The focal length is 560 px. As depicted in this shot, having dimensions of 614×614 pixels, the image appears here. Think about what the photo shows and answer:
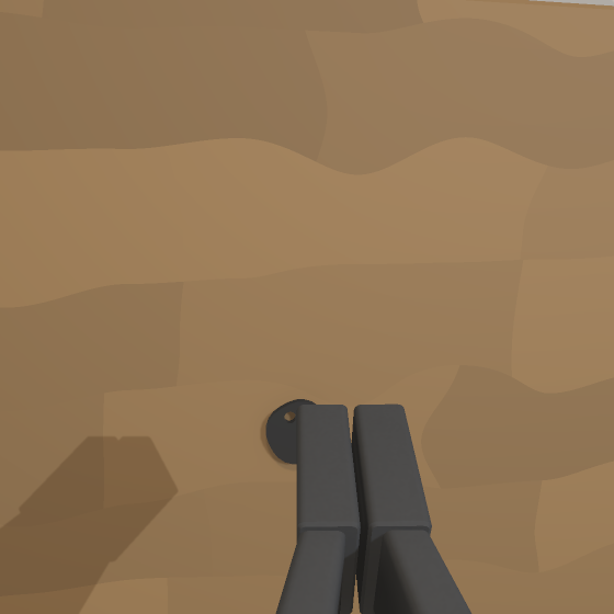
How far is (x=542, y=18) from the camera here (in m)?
0.18

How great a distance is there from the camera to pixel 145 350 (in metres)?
0.18

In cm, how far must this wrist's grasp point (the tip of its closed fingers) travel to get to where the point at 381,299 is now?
8.4

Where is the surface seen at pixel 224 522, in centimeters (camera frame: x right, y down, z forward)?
(-2.9, 7.4, 19.2)

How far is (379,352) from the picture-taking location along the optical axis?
0.622ft

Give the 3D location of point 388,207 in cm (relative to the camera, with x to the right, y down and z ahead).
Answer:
(2.7, -3.3, 18.2)

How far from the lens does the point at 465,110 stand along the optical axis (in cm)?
18.0

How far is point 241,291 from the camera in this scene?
0.18m

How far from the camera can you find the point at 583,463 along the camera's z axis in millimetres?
206

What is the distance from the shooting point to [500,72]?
180mm

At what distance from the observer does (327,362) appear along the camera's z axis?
188 millimetres

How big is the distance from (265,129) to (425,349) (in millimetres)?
90

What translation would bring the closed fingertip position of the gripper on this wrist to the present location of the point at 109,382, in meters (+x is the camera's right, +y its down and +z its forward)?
(-0.072, -0.004, 0.069)

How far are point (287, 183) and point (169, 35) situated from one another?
5.6 centimetres

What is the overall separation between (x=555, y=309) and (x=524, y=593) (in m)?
0.11

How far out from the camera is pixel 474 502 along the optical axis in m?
0.20

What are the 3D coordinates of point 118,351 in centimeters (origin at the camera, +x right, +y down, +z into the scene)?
(-6.0, 1.4, 17.9)

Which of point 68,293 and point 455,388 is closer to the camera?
point 68,293

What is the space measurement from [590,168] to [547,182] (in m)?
0.02

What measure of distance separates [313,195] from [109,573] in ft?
0.48

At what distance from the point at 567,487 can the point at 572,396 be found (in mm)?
35

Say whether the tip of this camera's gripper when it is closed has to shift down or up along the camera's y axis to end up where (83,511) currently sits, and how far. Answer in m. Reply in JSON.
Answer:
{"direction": "down", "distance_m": 0.040}

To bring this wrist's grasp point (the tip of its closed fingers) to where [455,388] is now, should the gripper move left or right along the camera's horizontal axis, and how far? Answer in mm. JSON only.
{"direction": "right", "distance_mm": 44}
